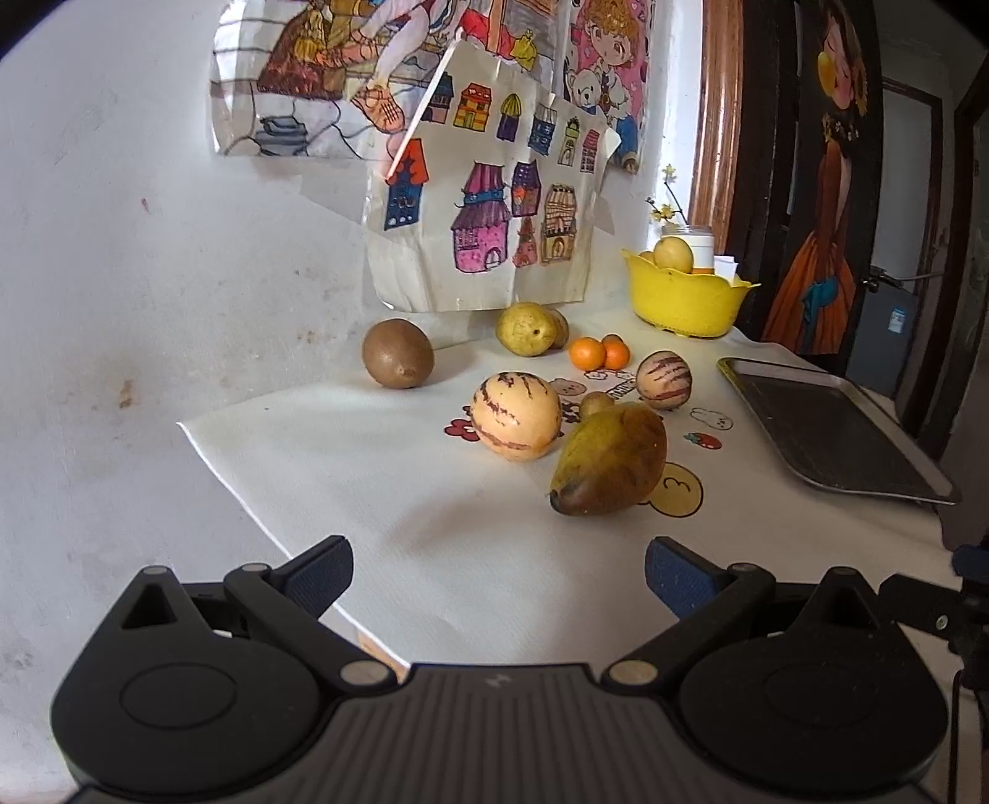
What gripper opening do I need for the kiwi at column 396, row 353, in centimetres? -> Roughly 5.5 cm.
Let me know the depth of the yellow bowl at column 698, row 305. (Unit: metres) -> Approximately 0.578 m.
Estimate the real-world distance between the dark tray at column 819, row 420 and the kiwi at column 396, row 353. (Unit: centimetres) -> Looks like 41.5 cm.
